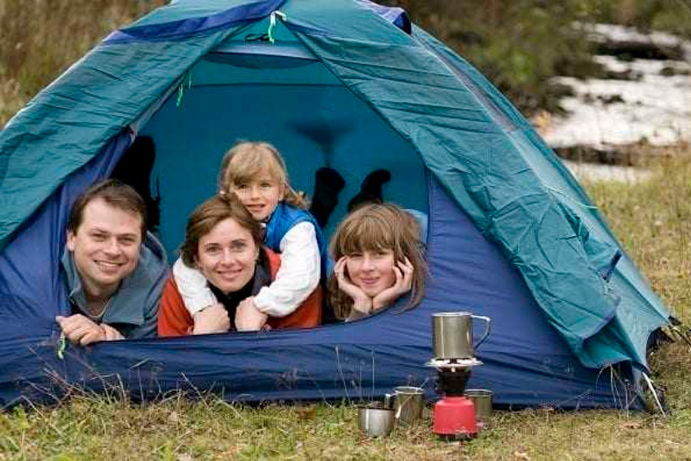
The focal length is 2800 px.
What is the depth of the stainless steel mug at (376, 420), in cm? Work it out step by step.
Endpoints: (358, 422), (394, 422)
True size: about 10.8 cm
Size in the image = 394 - 358 = 36 px
Distance from the camera = focal length * true size / size in the image = 2800 * 10.8 / 36 = 840.0 cm
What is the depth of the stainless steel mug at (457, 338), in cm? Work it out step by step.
Endpoints: (431, 331), (489, 331)
True size: about 16.7 cm
Size in the image = 489 - 431 = 58 px
Distance from the camera = focal length * true size / size in the image = 2800 * 16.7 / 58 = 806.2 cm
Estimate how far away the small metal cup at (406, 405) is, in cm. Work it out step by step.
Endpoints: (384, 402), (424, 402)
True size: about 12.1 cm
Size in the image = 424 - 384 = 40 px
Distance from the camera = focal length * true size / size in the image = 2800 * 12.1 / 40 = 847.0 cm
